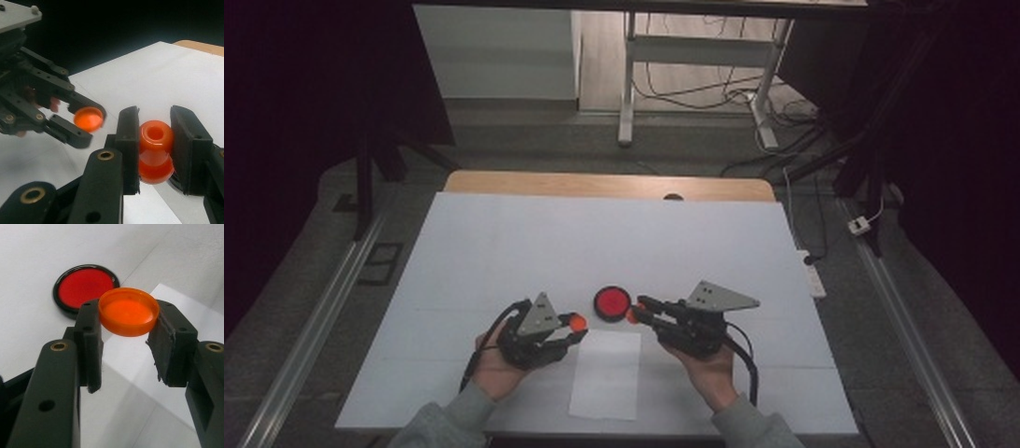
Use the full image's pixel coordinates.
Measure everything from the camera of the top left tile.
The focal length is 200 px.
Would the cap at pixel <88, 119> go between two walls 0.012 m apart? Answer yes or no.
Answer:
no
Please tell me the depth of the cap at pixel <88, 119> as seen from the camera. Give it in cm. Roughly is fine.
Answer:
19 cm
